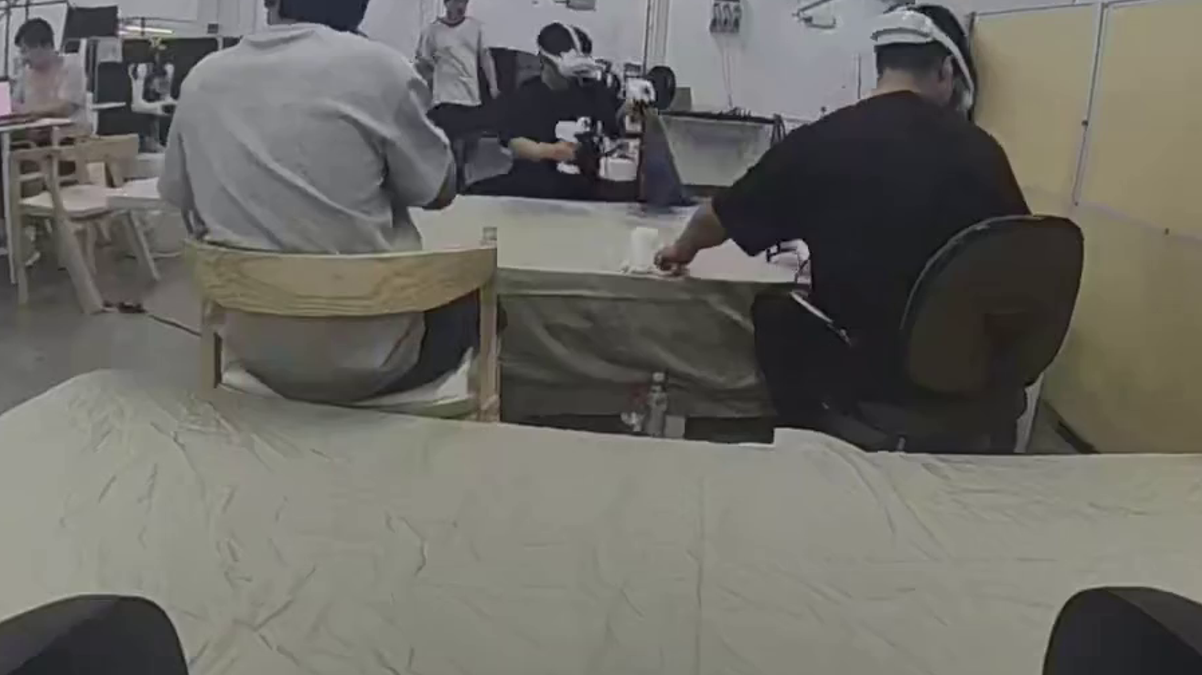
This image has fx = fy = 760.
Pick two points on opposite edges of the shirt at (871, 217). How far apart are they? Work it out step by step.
True size ≈ 45.9 cm
Edges: (811, 283), (965, 117)
Size in pixels = √((965 - 811)² + (283 - 117)²) = 226 px
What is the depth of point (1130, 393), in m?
1.783
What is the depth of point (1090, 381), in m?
1.995
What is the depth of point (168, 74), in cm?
550.2
